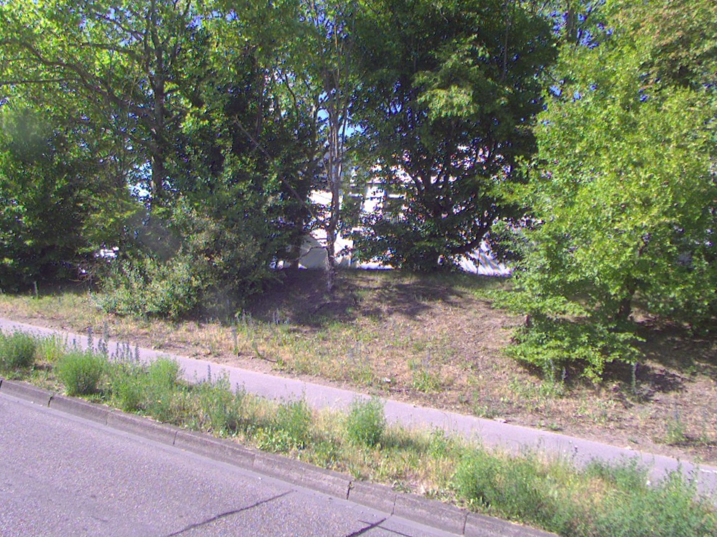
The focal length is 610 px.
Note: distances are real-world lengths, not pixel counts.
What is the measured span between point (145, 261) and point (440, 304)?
271 inches

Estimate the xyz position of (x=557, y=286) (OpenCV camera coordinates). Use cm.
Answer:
(333, 30, 1072)

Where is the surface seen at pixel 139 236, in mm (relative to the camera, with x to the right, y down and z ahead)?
(-6311, -899, 16914)

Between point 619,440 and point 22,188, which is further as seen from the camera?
point 22,188

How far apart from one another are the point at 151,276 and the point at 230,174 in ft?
10.1

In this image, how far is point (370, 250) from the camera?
15.4 m

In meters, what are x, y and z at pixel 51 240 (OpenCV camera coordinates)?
(-8.31, -0.74, 15.67)

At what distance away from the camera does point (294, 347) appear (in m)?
11.7

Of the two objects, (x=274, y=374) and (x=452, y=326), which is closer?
(x=274, y=374)

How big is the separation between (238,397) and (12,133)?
14428 millimetres

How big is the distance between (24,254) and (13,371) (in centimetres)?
1025

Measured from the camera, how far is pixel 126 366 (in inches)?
331

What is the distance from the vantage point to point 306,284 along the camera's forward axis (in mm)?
15184

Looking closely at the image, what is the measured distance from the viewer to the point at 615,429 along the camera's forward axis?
8.57 meters

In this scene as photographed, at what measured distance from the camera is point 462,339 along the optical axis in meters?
11.8

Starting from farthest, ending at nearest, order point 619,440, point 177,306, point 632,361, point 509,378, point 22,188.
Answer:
point 22,188 → point 177,306 → point 509,378 → point 632,361 → point 619,440

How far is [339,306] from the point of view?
44.8 feet

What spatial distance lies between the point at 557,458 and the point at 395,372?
471cm

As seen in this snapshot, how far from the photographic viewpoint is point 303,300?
46.3 feet

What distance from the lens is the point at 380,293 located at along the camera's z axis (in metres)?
14.3

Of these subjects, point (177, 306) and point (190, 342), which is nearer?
point (190, 342)

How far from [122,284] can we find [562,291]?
9.61m

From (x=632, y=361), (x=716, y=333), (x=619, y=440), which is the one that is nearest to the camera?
(x=619, y=440)
